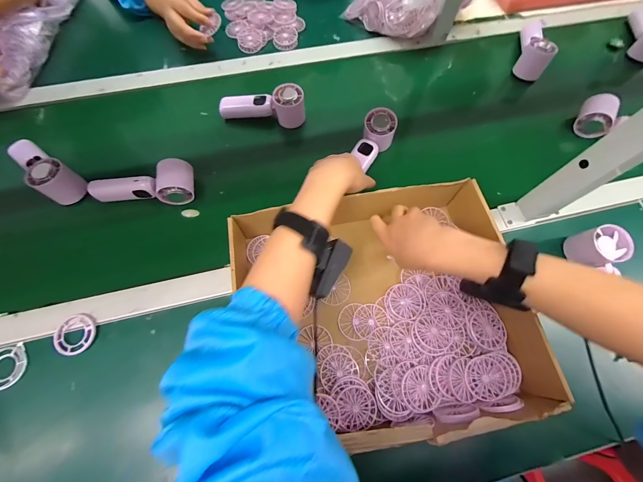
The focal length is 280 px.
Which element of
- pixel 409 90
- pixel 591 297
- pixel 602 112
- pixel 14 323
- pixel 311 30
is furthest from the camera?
pixel 409 90

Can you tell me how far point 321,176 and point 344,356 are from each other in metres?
0.237

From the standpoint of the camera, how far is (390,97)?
29.55 inches

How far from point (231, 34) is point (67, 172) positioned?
0.437 meters

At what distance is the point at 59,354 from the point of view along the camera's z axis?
372 millimetres

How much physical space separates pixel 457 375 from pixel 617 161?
12.61 inches

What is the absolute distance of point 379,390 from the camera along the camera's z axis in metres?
0.354

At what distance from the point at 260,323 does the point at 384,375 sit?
0.713 ft

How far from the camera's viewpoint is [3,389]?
0.357 meters

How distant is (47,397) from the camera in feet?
1.169

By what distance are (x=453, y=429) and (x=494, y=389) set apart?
9.5 centimetres

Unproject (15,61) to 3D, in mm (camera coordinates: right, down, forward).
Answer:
(-585, -345, 543)

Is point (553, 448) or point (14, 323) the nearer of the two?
point (553, 448)

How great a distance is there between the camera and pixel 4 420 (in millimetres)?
351

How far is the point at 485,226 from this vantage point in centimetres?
38.6

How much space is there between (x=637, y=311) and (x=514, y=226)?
0.855ft

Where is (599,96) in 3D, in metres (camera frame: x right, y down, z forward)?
(0.506, -0.263, 0.516)

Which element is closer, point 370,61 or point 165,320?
point 165,320

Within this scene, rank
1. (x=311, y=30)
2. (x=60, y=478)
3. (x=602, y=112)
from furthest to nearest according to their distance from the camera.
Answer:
(x=311, y=30) > (x=602, y=112) > (x=60, y=478)

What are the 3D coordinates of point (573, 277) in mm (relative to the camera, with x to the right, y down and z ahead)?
(222, 32, 250)

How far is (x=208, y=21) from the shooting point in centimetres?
55.1

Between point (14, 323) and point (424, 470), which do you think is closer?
point (424, 470)

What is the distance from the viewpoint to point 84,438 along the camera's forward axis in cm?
35.9
